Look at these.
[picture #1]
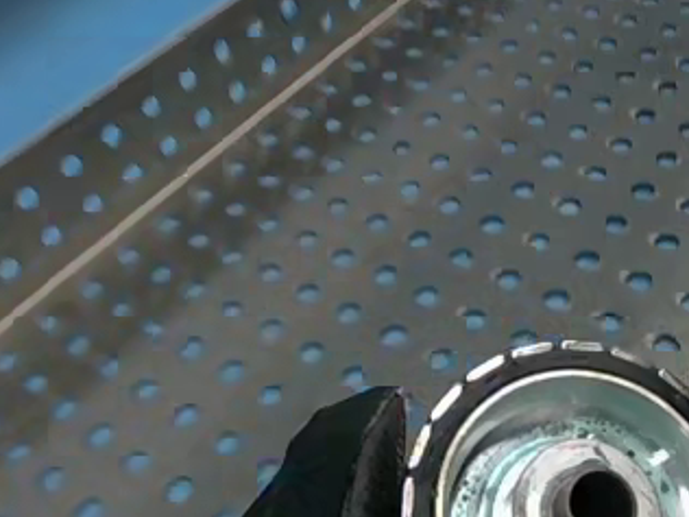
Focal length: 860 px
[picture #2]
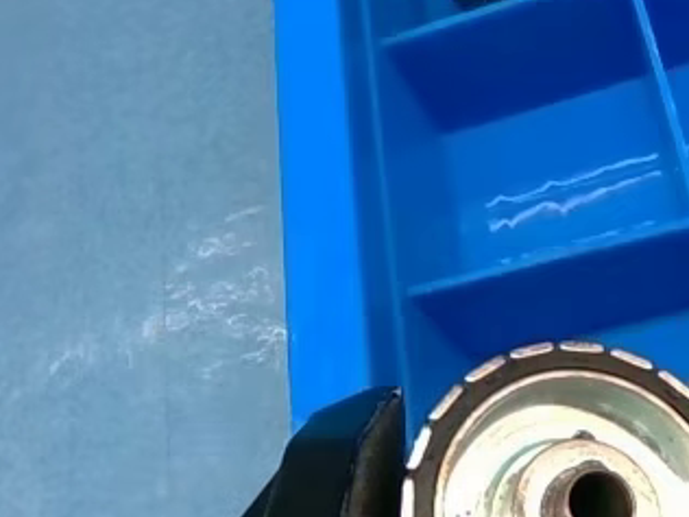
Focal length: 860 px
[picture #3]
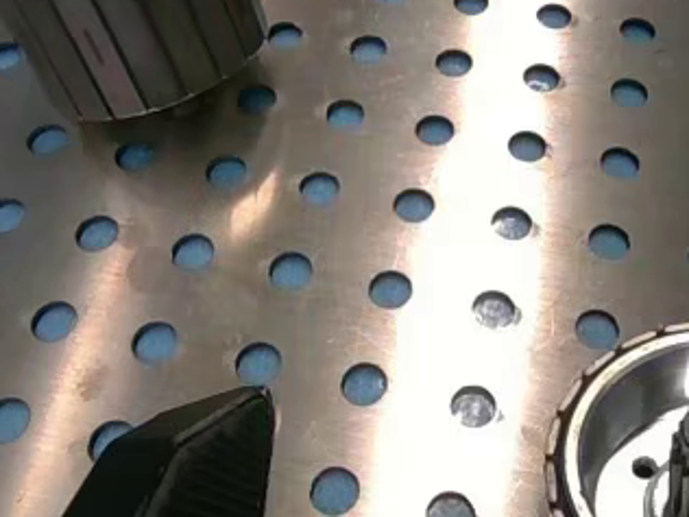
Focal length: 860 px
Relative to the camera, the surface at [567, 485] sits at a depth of 88 millimetres.
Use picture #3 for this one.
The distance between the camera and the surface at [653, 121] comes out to 144 millimetres.
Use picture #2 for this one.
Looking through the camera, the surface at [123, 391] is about 236 millimetres away.
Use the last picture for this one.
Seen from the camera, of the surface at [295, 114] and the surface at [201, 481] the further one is the surface at [295, 114].
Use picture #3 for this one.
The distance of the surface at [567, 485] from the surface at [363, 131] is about 80 millimetres.
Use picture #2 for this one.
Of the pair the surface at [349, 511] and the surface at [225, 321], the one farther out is the surface at [225, 321].
